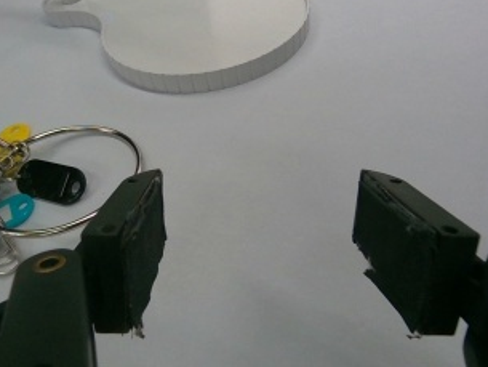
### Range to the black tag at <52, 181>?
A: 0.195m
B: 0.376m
A: 0.195m

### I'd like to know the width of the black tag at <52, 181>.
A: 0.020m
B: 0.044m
A: 0.020m

